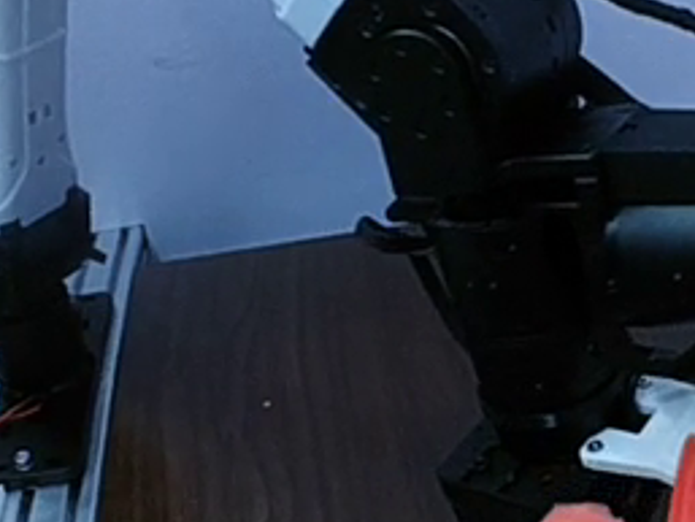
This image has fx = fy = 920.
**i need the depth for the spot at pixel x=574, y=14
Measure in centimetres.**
30.3 centimetres

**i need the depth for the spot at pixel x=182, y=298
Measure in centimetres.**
68.2 centimetres

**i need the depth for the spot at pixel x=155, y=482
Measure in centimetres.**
50.8 centimetres

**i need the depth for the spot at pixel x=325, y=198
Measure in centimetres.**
79.3 centimetres

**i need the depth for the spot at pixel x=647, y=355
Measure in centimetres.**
34.0 centimetres

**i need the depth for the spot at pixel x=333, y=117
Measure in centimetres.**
76.2 centimetres

